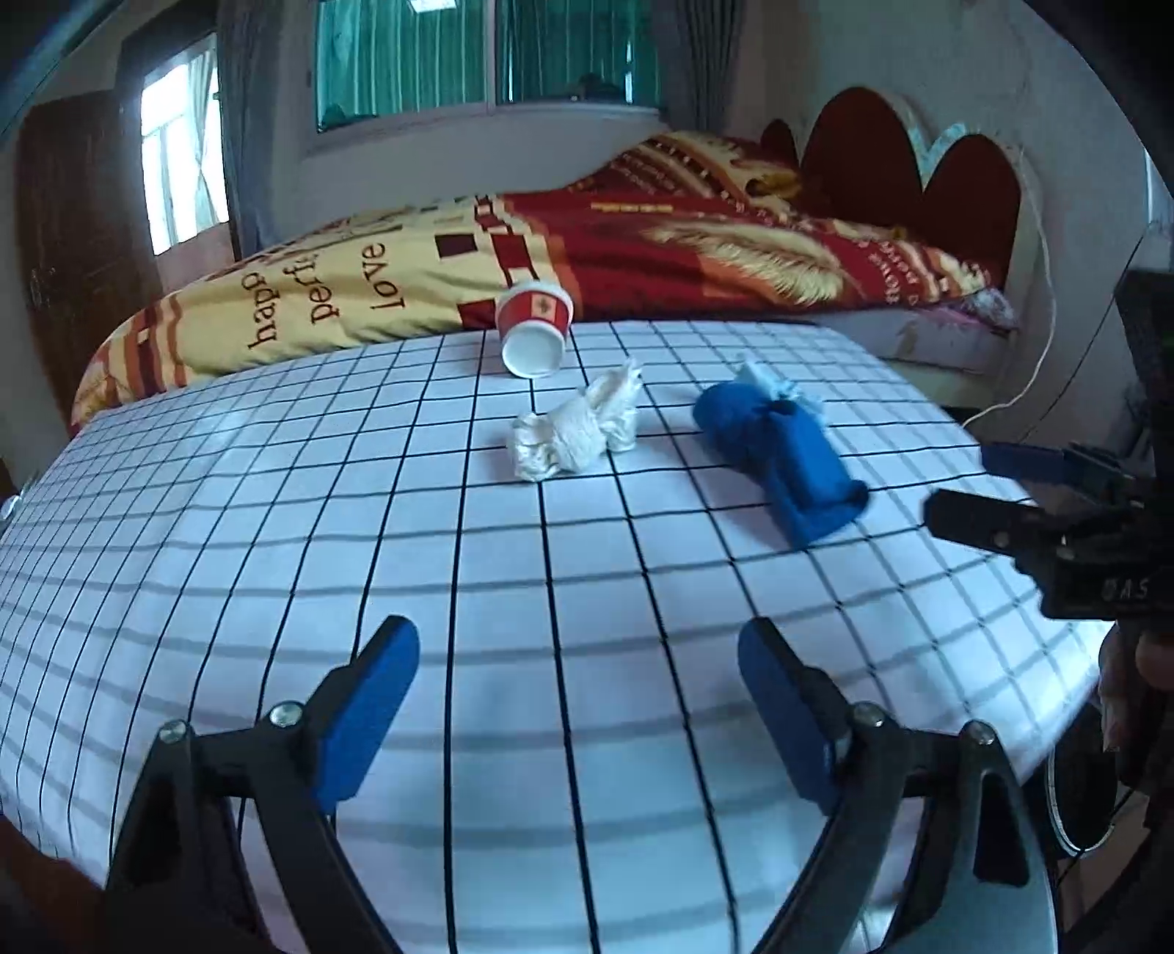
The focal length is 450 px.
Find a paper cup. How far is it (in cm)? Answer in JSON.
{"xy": [532, 316], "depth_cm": 34.0}
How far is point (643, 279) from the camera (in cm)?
48.2
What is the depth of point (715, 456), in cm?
27.8
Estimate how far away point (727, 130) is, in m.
1.371
